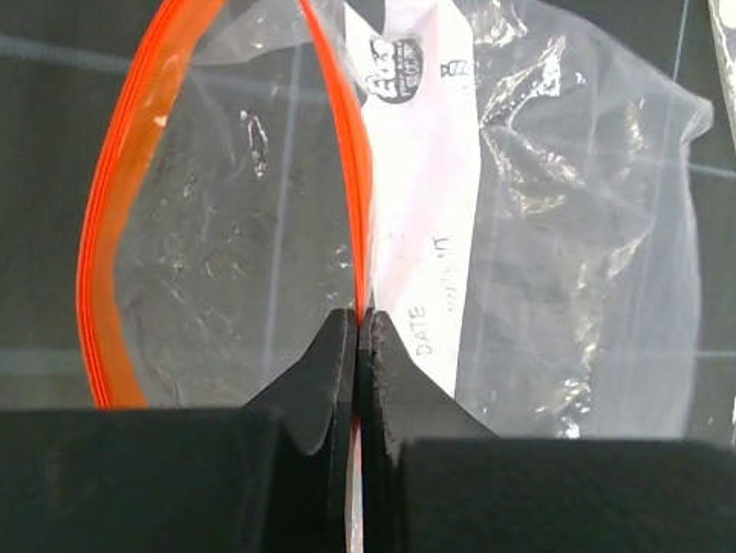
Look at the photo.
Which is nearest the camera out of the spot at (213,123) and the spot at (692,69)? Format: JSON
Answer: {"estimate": "spot at (213,123)"}
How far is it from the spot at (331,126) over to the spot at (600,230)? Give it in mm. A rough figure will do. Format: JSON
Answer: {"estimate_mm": 156}
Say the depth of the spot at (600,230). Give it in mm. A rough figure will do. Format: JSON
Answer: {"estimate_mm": 310}
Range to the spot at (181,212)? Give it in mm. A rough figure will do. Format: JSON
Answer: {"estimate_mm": 225}
